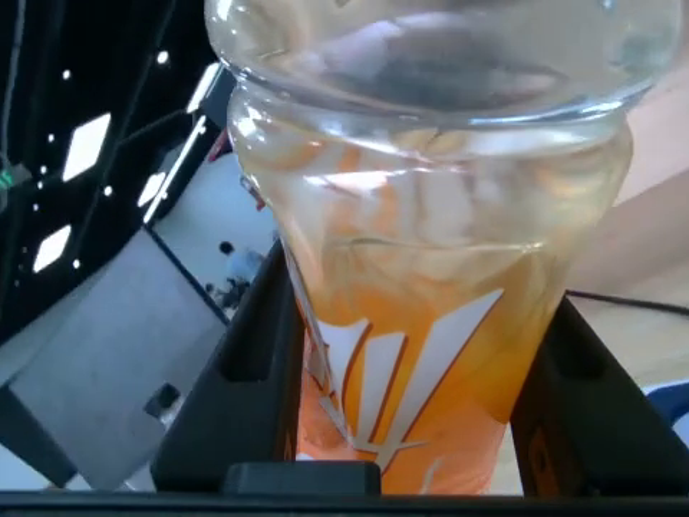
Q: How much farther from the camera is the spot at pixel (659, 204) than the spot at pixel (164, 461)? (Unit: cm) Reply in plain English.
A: Estimated 35.5 centimetres.
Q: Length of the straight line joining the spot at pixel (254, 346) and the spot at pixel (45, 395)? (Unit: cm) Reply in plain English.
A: Just about 100.5 centimetres.
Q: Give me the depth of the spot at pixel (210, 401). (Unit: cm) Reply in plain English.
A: Roughly 7.4 centimetres.
